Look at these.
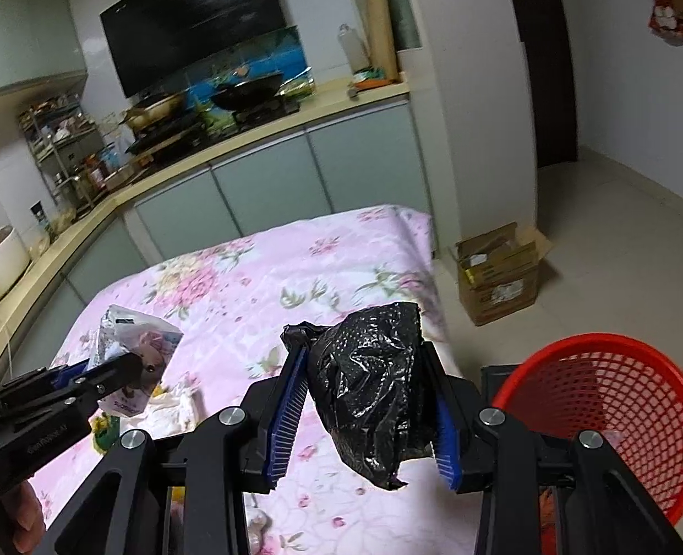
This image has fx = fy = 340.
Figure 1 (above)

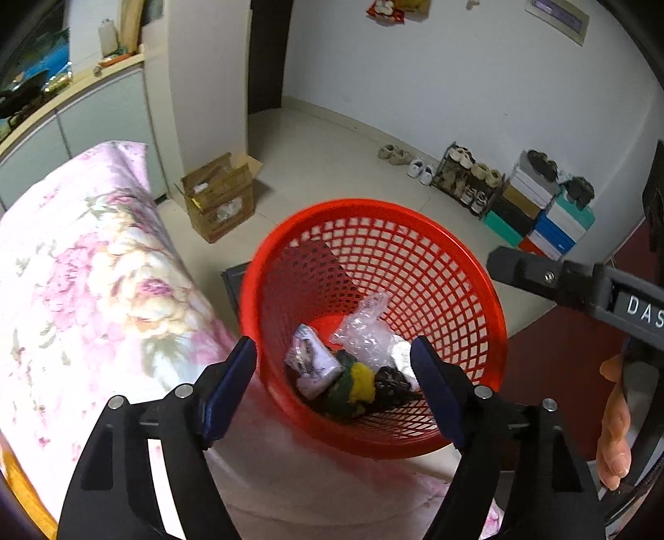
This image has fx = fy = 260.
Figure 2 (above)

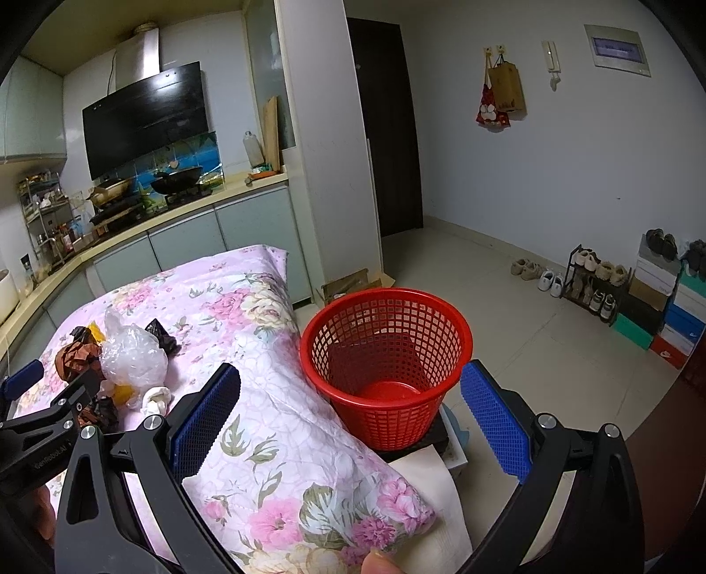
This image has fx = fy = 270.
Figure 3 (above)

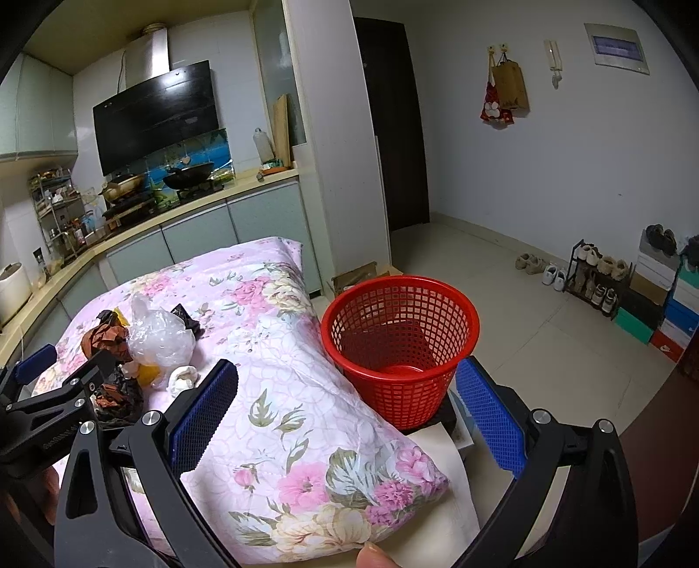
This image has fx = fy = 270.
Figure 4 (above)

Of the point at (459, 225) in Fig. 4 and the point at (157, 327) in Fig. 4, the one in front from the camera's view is the point at (157, 327) in Fig. 4.
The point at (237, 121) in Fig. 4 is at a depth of 56.0 in.
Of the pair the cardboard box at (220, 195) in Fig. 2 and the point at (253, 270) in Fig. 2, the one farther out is the cardboard box at (220, 195) in Fig. 2.
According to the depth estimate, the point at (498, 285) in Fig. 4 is 56.4 in from the camera.
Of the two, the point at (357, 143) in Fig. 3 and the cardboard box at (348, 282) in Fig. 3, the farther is the cardboard box at (348, 282) in Fig. 3.
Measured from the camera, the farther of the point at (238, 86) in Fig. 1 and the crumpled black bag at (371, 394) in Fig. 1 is the point at (238, 86) in Fig. 1.
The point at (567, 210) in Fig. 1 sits 56.5 in from the camera.
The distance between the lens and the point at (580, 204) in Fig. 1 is 56.7 in.
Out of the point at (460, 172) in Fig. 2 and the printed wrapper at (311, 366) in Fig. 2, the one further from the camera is the point at (460, 172) in Fig. 2.
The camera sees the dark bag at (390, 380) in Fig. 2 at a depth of 8.8 in.
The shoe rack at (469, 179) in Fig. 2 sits 51.1 in from the camera.
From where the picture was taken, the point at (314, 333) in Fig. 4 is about 13.6 in away.
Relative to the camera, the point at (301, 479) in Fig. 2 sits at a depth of 3.5 in.
